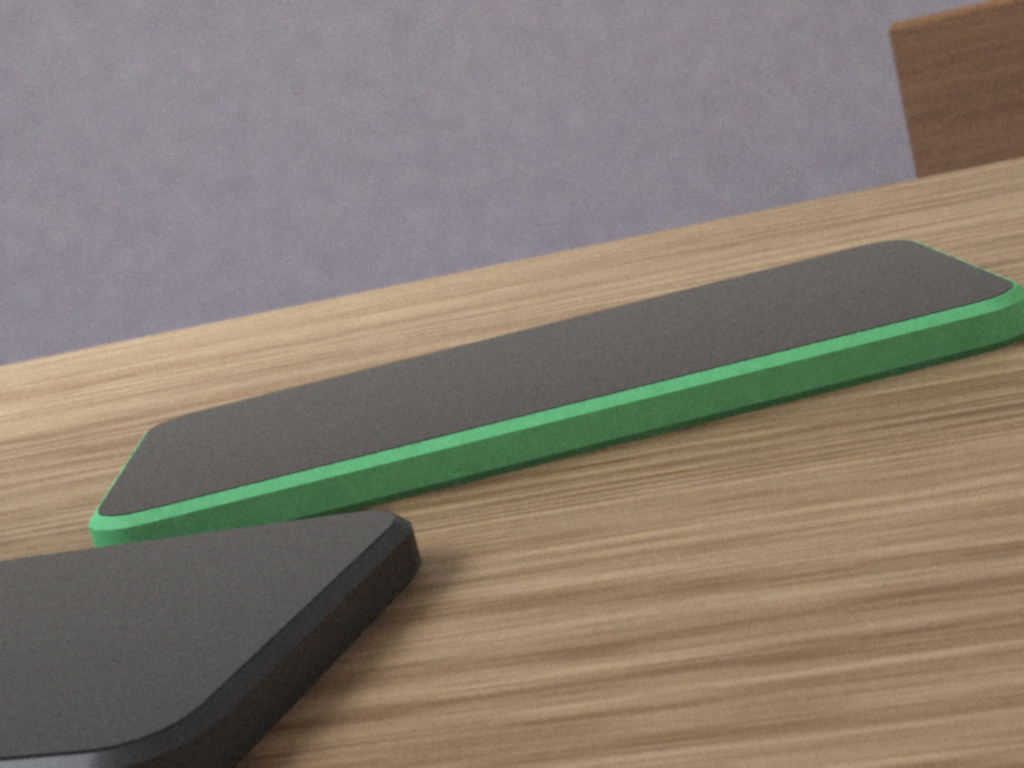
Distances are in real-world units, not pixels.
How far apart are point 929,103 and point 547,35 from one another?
1.580 metres

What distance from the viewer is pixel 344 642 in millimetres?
202

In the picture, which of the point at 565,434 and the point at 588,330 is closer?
the point at 565,434

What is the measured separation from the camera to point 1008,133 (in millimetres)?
2555

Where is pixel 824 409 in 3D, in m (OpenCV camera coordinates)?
(0.047, 0.004, 0.258)

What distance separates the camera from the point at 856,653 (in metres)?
0.170

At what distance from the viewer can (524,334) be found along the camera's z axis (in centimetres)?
32.9

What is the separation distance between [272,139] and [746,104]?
3.922 ft

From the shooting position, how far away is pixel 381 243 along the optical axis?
3.904 m

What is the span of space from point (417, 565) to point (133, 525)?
60 millimetres

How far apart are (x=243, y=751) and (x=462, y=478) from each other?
0.092 m

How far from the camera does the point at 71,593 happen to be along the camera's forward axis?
228mm

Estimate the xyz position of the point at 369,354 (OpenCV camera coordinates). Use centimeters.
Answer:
(-3.3, -0.7, 39.6)

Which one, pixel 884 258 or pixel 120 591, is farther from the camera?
pixel 884 258

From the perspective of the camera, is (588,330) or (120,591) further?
(588,330)

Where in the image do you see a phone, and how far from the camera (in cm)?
(559, 390), 27.6 cm

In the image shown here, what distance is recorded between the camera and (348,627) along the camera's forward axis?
204 millimetres

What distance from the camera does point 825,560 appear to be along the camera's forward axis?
0.197 m
